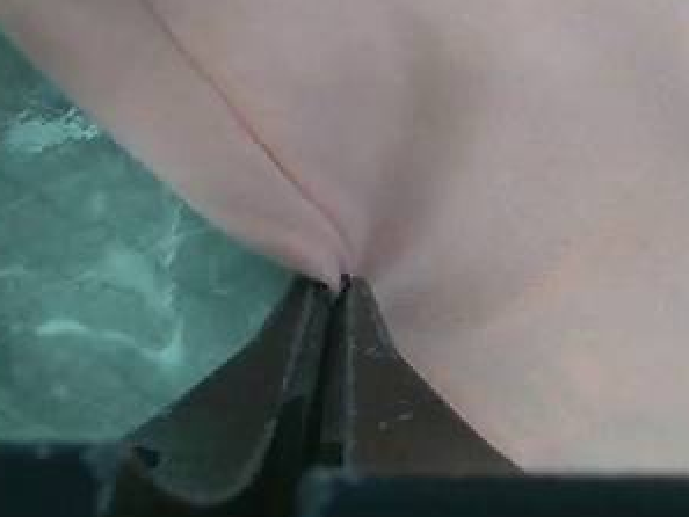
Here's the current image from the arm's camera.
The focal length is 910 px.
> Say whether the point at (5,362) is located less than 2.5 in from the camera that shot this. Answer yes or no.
No
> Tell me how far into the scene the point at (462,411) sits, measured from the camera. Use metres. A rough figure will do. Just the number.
0.17
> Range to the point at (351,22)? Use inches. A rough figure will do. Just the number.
5
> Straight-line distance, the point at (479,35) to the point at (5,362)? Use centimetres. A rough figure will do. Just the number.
10
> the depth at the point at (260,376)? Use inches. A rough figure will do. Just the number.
4
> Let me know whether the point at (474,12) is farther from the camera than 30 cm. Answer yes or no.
No
